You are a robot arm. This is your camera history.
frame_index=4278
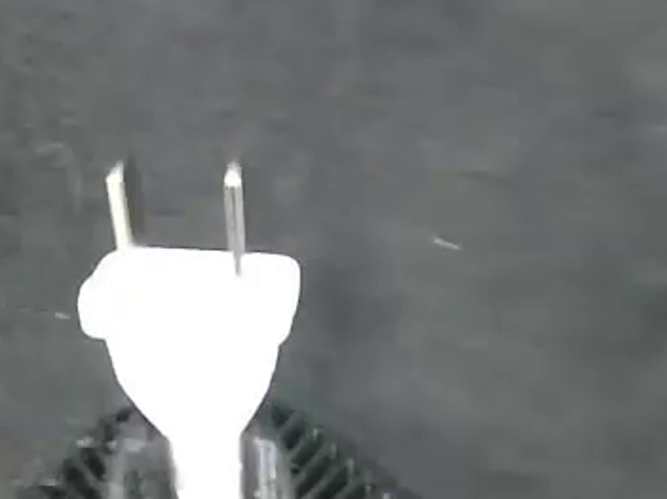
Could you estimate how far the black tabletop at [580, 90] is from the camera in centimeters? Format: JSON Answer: {"value_cm": 12.4}
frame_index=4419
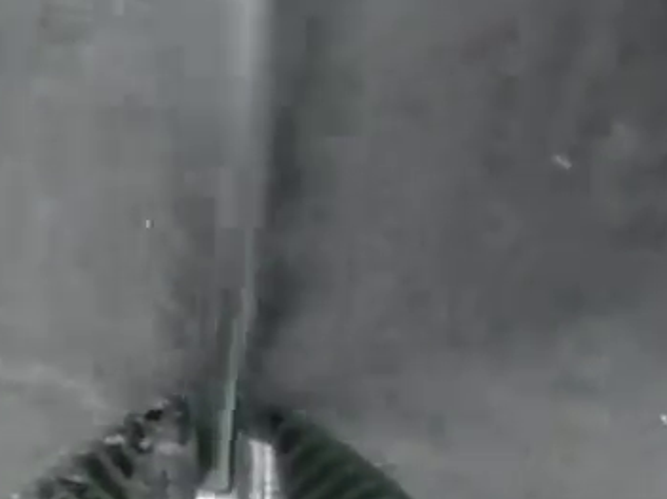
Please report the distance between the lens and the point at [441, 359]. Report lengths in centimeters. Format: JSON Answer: {"value_cm": 12.4}
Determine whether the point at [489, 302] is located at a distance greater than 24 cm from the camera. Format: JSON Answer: {"value": false}
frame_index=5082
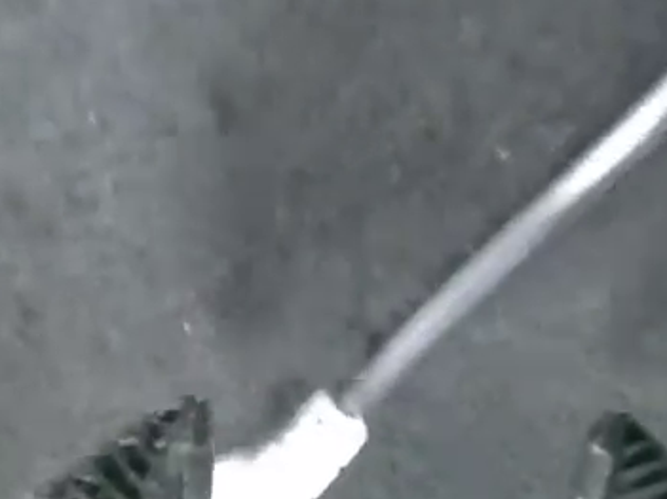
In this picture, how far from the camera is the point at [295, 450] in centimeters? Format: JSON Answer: {"value_cm": 14.6}
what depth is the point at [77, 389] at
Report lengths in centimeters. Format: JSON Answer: {"value_cm": 14.2}
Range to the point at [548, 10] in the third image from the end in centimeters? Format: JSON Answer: {"value_cm": 12.1}
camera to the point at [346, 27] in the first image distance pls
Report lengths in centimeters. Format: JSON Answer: {"value_cm": 12.5}
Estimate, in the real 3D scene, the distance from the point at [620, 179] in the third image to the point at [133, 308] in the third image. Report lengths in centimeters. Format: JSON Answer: {"value_cm": 7.6}
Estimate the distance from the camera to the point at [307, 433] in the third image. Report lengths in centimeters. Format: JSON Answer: {"value_cm": 14.5}
